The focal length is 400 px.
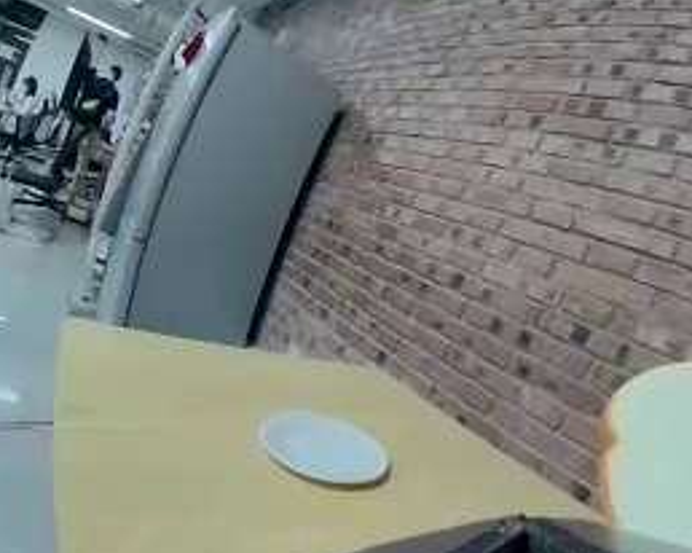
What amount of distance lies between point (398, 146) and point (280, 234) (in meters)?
0.664

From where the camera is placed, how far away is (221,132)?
5.211 ft

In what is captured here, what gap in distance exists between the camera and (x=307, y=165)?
1.789 metres

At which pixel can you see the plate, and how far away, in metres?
(325, 449), 0.494 metres

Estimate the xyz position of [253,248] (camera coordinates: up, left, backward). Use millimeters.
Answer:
(116, 383, -1797)

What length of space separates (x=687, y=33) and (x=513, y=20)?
0.607 m

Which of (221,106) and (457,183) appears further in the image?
(221,106)

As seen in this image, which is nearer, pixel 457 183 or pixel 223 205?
pixel 457 183

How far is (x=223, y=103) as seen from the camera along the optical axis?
155.6 centimetres

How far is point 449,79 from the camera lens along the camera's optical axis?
1321mm

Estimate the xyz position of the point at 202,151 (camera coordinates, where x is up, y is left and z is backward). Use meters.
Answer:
(0.450, 0.541, -1.578)

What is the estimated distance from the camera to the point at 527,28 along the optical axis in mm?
1102

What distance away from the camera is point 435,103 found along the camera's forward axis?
1.339 metres

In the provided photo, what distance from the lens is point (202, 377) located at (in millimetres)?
610

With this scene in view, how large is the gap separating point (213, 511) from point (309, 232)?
1485mm

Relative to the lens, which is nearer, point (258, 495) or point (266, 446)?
point (258, 495)

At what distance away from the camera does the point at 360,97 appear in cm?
176.9

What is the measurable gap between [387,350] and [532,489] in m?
0.734
